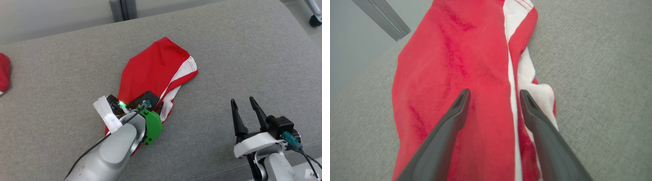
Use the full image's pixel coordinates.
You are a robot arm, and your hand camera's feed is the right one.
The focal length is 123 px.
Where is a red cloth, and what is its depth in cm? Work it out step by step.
Position in the image: (450, 63)
Edge pixels: (392, 90), (553, 90)
Size in pixels = 553 - 392 = 161 px
Physical size ≈ 15.8 cm
Depth = focal length * physical size / size in pixels = 123 * 15.8 / 161 = 12.1 cm
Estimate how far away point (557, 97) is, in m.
0.125
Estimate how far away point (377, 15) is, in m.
0.403
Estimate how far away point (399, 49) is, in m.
0.225
